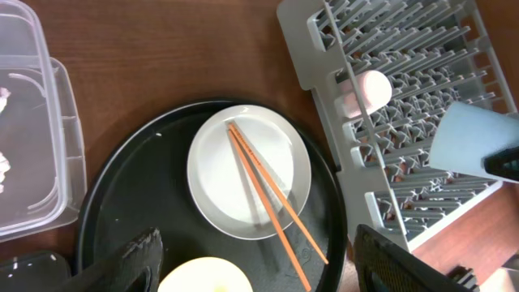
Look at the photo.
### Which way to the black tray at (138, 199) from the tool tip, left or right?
left

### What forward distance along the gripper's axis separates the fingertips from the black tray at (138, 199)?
18.6 cm

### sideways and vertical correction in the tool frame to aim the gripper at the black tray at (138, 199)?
left 14.7 cm; down 12.4 cm

